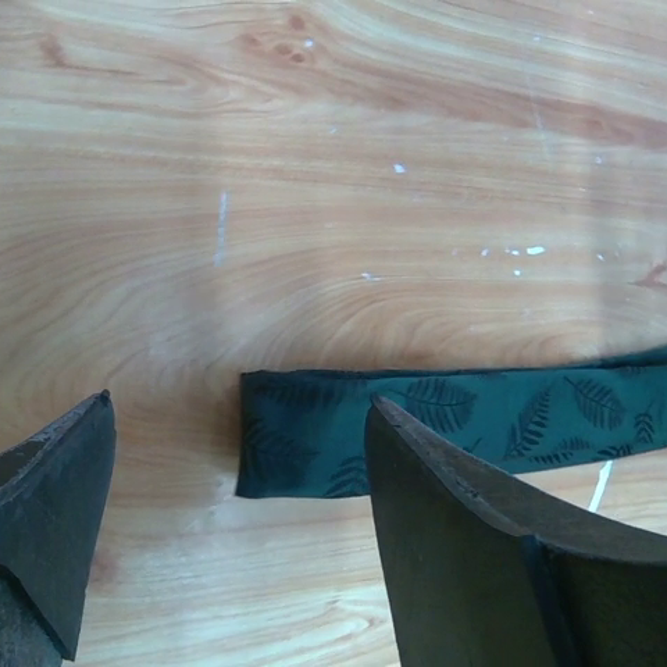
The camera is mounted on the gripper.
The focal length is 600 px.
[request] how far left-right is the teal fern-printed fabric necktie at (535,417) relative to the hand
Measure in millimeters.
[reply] 111 millimeters right
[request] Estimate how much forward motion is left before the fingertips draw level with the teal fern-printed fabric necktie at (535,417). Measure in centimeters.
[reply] 3.9 centimeters
